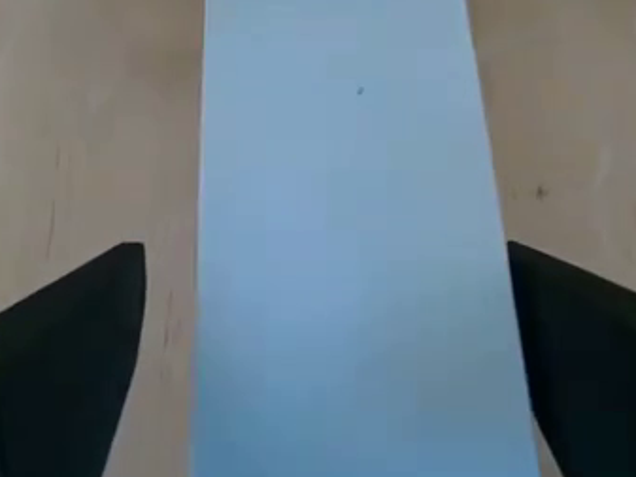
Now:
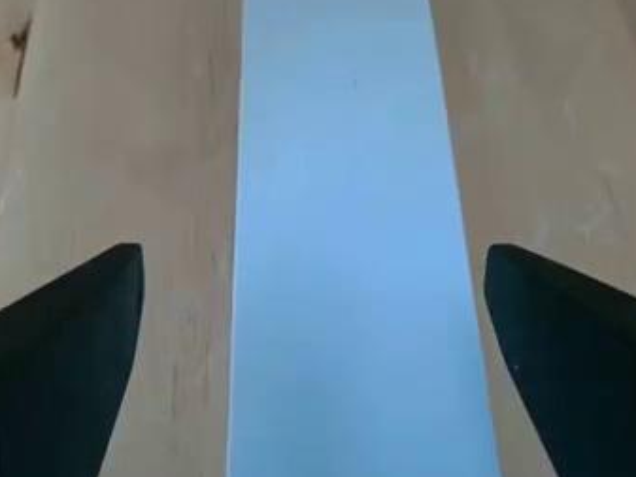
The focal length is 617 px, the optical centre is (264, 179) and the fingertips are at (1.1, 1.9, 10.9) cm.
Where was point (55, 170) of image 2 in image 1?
[42, 65]
